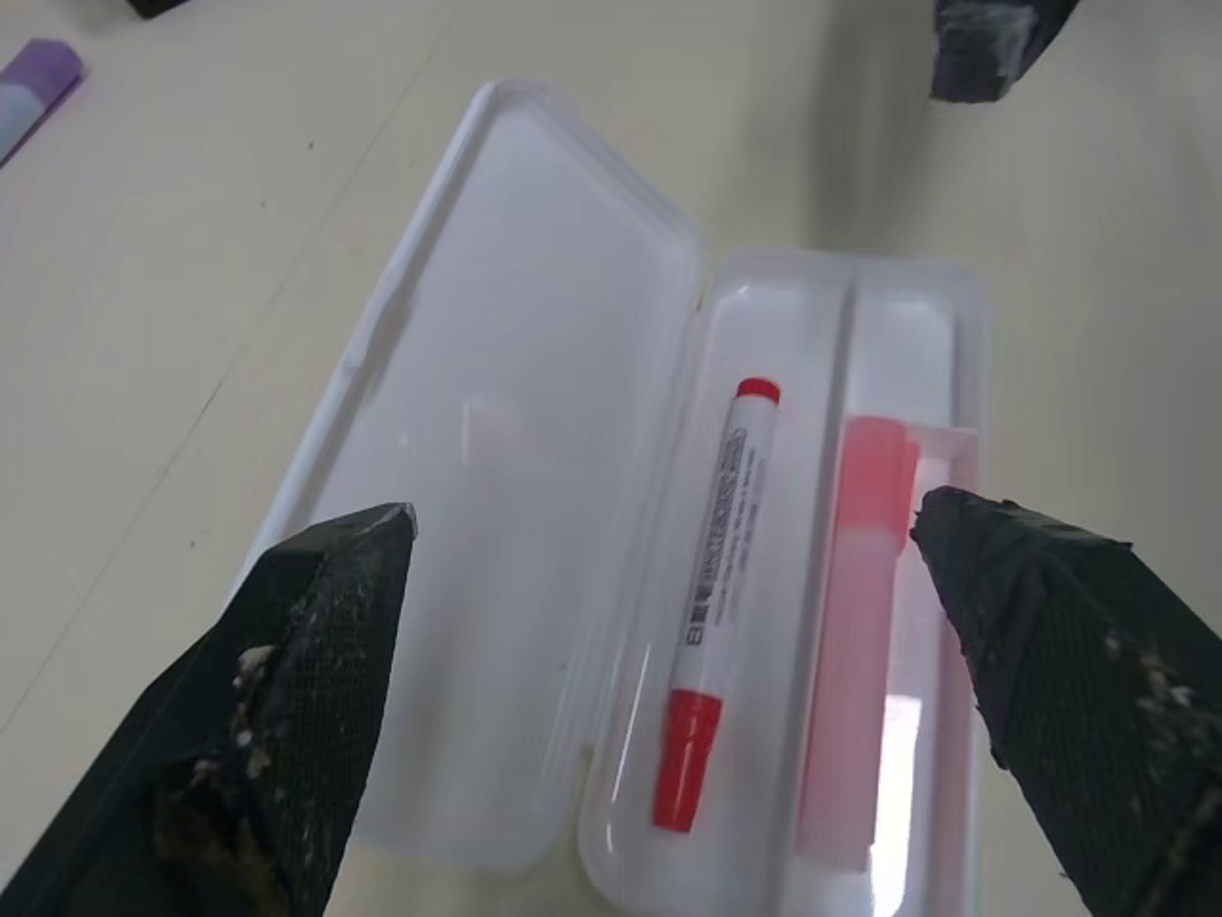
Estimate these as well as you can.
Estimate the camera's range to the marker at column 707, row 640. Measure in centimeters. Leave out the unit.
20.0
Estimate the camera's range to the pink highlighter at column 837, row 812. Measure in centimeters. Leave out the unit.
18.2
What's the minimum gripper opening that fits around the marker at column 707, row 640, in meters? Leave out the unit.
0.013
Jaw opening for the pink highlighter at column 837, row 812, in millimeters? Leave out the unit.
18
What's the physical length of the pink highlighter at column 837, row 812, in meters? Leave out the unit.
0.113
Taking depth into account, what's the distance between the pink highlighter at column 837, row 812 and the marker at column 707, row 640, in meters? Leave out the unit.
0.051
